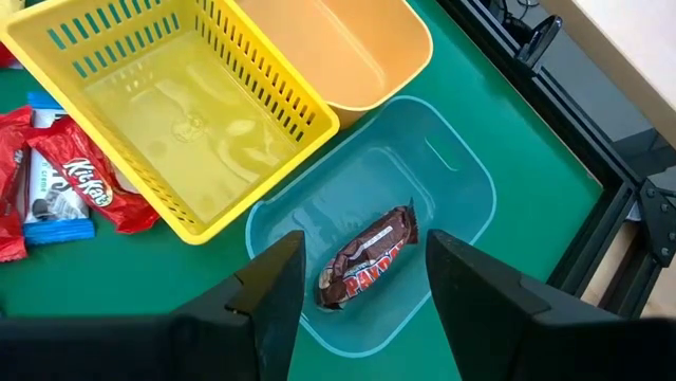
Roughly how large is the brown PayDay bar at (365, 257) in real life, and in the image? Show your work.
True size ≈ 8.9 cm
Edge pixels: (317, 301), (414, 215)
Apparent size = √((414 - 317)² + (301 - 215)²) = 130 px
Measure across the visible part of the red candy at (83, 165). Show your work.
True size ≈ 8.1 cm
Edge pixels: (48, 129), (145, 229)
Apparent size = √((145 - 48)² + (229 - 129)²) = 139 px
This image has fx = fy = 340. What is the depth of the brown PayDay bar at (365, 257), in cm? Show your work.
Depth = focal length × true size / apparent size = 340 × 8.9 / 130 = 23.3 cm
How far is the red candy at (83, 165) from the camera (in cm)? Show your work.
Depth = focal length × true size / apparent size = 340 × 8.1 / 139 = 19.8 cm
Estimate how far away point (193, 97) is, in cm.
24.7
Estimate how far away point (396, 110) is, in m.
0.24
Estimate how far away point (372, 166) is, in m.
0.27
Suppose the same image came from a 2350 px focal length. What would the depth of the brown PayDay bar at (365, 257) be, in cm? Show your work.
Depth = focal length × true size / apparent size = 2350 × 8.9 / 130 = 160.9 cm
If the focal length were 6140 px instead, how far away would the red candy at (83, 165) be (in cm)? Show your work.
Depth = focal length × true size / apparent size = 6140 × 8.1 / 139 = 357.8 cm
